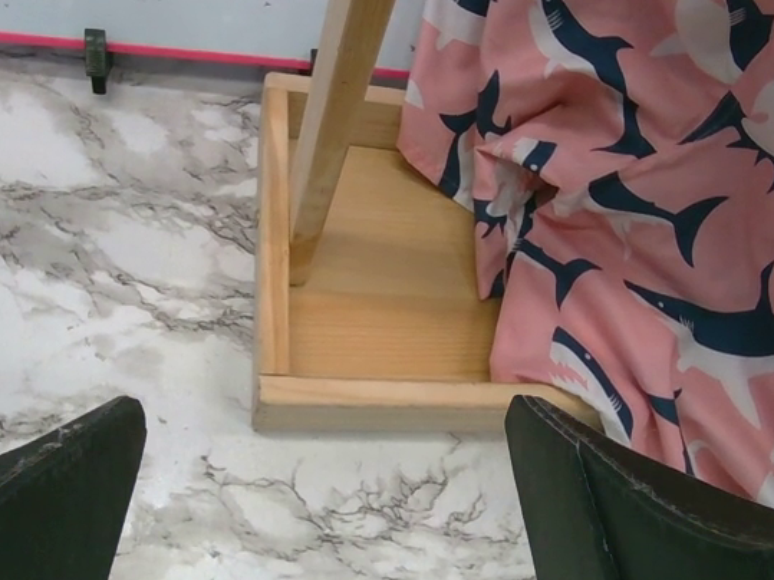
Question: What's the sideways direction that gets the gripper clear of the pink shark-print shorts located at (689, 138)? Return JSON.
Answer: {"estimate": "left"}

Question: The wooden rack located at (376, 325) is fixed in place; which horizontal direction should the pink shark-print shorts located at (689, 138) be shifted to reach it? Return JSON.
Answer: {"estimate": "left"}

Question: Does a 0.1 meters forward stroke of the gripper carry the fingertips past the wooden rack located at (376, 325)? Return JSON.
Answer: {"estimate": false}

